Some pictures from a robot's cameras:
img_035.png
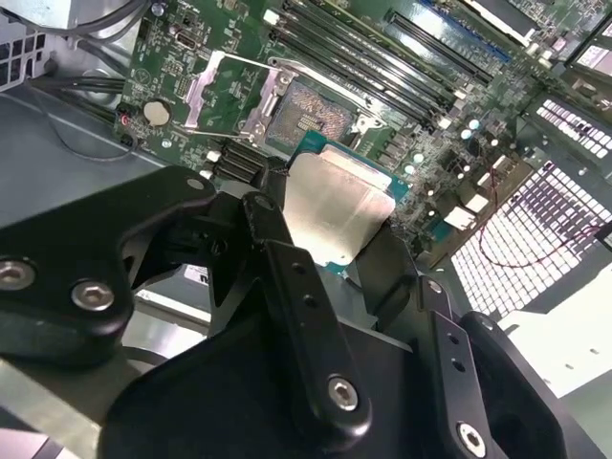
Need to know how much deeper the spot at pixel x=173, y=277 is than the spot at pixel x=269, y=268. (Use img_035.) 0.161 metres
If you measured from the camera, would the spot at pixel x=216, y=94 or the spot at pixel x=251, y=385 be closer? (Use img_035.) the spot at pixel x=251, y=385
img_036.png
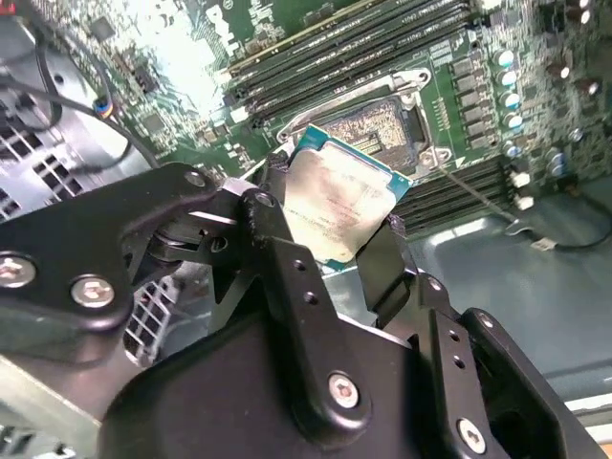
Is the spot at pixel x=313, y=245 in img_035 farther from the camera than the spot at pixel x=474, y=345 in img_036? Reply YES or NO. YES
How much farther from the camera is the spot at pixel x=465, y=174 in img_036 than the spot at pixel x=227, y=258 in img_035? 0.158 metres
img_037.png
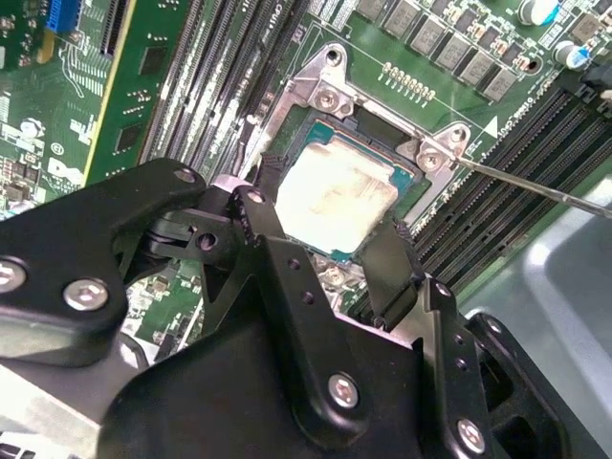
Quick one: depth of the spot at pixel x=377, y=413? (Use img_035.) 0.070 metres
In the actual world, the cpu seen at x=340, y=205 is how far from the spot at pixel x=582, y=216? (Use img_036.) 0.201 metres
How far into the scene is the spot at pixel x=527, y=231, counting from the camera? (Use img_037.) 0.167 metres
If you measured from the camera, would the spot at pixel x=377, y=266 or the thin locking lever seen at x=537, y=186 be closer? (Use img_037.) the thin locking lever seen at x=537, y=186
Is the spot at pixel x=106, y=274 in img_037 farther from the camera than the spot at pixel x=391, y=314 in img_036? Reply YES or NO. NO
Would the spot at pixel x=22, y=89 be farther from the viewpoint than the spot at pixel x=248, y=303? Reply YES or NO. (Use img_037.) YES
